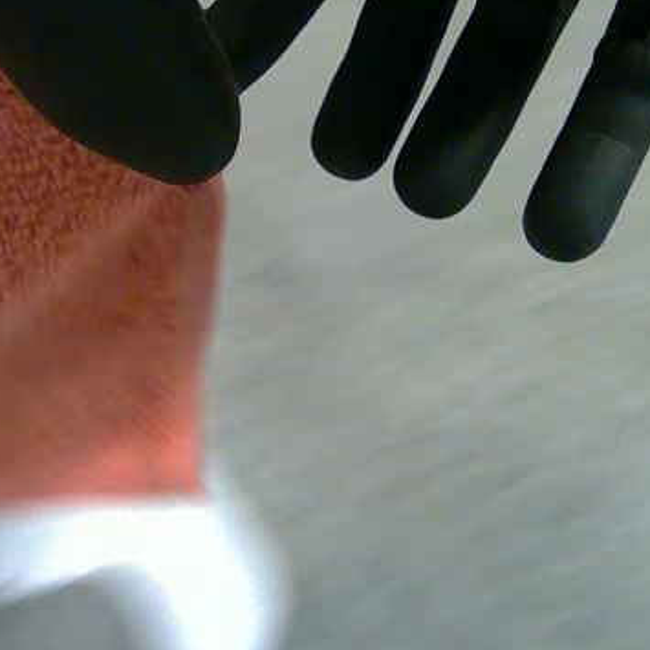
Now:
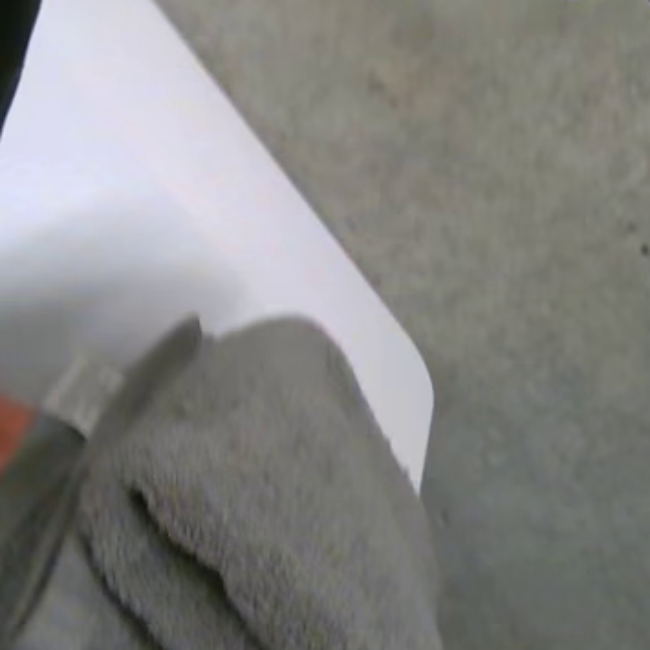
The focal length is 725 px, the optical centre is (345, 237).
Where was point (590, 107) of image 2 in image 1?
[428, 350]
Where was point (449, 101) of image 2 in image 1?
[304, 336]
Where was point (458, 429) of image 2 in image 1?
[311, 641]
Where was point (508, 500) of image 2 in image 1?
out of view
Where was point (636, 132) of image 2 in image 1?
[468, 375]
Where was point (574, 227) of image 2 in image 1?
[415, 455]
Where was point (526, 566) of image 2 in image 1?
out of view
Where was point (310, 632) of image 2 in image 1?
out of view
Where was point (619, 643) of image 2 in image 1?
out of view
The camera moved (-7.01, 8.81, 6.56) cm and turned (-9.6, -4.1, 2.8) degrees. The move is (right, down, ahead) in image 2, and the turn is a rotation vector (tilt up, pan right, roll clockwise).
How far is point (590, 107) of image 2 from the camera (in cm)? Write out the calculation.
Match in image 1: (428, 350)
Lens distortion: small
Corrected for the turn = (428, 350) rotated by (9.6, 4.1, -2.8) degrees = (482, 223)
Disparity in y = 223 - 107 = 116 px
Pixels from centre = 223 - 237 = -14 px
Depth = (focal length * move down - pixels from centre * move ahead) / disparity = (725 * 8.81 - (-14) * 6.56) / 116 = (6387.25 - (-91.84)) / 116 = 6479.09 / 116 = 55.9 cm
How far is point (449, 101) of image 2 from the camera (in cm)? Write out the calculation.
Match in image 1: (304, 336)
Lens distortion: small
Corrected for the turn = (304, 336) rotated by (9.6, 4.1, -2.8) degrees = (358, 214)
Disparity in y = 214 - 101 = 113 px
Pixels from centre = 214 - 237 = -23 px
Depth = (focal length * move down - pixels from centre * move ahead) / disparity = (725 * 8.81 - (-23) * 6.56) / 113 = (6387.25 - (-150.88)) / 113 = 6538.13 / 113 = 57.9 cm
